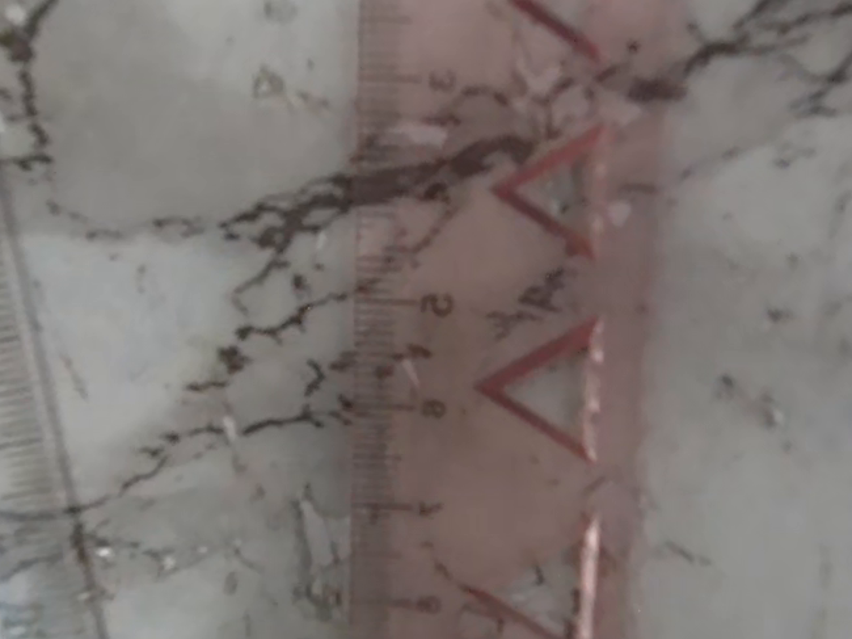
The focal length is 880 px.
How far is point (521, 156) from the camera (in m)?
0.086
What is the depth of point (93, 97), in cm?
8.6
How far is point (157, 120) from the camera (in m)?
0.086
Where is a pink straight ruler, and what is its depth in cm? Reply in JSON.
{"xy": [505, 253], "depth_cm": 8.8}
